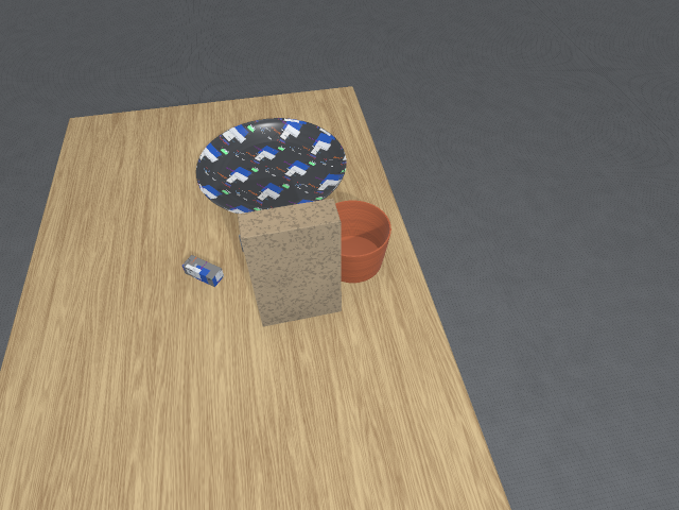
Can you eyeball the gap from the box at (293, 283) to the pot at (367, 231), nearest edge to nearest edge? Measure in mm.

about 9 millimeters

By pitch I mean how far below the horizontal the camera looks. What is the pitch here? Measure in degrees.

about 51 deg

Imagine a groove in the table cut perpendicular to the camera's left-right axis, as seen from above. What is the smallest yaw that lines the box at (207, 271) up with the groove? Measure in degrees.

about 62 deg

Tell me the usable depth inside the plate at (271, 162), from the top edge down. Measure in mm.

about 20 millimeters

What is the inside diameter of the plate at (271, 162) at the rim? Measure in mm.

about 242 millimeters

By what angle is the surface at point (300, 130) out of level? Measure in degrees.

about 27 deg

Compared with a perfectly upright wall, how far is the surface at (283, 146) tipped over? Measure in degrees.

about 89 deg

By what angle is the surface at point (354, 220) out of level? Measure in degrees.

about 83 deg

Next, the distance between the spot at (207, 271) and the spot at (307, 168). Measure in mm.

about 261 millimeters

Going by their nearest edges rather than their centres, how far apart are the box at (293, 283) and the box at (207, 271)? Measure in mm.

about 70 millimeters

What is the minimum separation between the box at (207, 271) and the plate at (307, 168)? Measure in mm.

about 90 millimeters

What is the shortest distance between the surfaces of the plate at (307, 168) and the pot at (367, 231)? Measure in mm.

about 55 millimeters

